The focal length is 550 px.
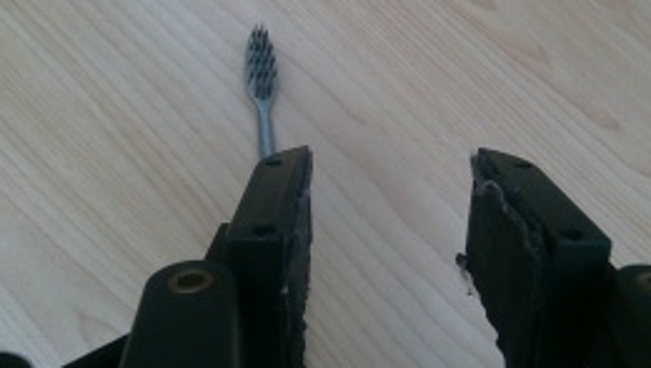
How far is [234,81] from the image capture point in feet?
0.73

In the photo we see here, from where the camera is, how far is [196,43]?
0.735 ft

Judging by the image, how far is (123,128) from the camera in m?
0.21

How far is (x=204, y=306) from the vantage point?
0.07 m

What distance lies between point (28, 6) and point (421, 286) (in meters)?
0.19

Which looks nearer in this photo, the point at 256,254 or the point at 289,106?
the point at 256,254

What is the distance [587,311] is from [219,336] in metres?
0.05

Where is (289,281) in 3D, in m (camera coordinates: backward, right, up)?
(-0.079, -0.005, -0.014)

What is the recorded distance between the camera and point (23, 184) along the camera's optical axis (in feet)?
0.65

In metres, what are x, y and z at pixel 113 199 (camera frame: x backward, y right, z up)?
(-0.202, -0.078, -0.005)

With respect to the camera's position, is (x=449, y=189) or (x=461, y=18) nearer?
(x=449, y=189)

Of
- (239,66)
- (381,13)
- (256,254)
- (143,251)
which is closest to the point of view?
(256,254)

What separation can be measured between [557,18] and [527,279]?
23.0 centimetres

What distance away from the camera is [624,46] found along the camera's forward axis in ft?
0.90

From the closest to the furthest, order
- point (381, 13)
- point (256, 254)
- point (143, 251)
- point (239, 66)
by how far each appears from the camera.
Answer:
point (256, 254)
point (143, 251)
point (239, 66)
point (381, 13)

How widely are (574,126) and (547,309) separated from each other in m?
0.20

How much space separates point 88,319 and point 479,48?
200 millimetres

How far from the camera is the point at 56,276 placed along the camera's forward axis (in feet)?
0.63

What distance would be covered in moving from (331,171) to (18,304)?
121 millimetres

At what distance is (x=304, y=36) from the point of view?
23.5cm

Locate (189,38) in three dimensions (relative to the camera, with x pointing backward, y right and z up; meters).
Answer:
(-0.224, -0.056, 0.060)

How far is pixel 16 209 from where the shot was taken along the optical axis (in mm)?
194

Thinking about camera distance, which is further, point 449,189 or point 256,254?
point 449,189
